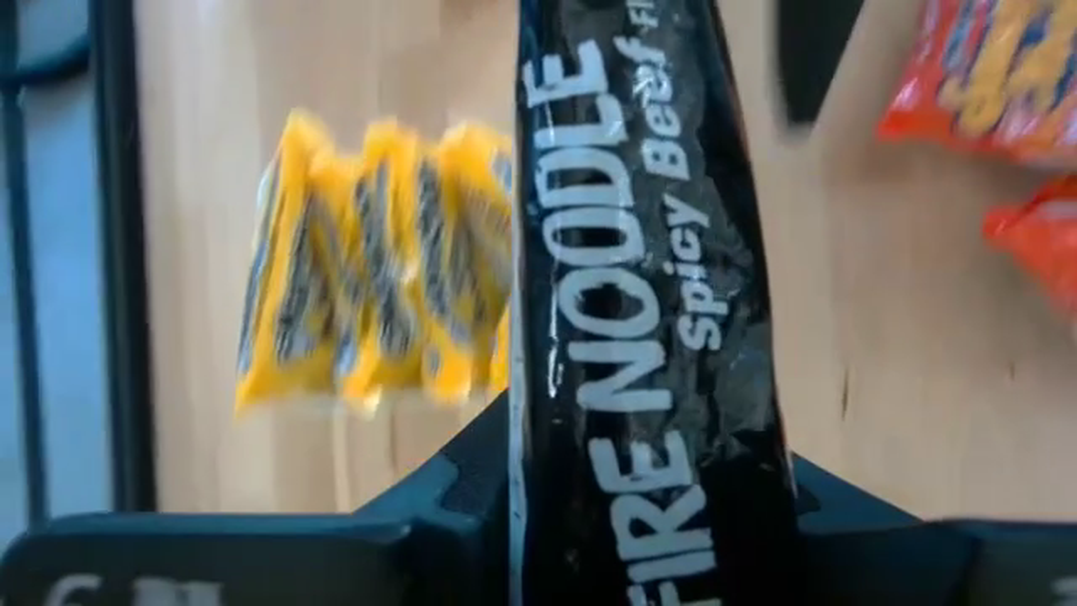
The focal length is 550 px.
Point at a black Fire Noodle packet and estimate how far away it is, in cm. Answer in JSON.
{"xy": [652, 485], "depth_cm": 5.0}
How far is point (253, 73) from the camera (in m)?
0.39
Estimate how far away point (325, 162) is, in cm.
26.7
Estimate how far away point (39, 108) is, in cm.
40.9
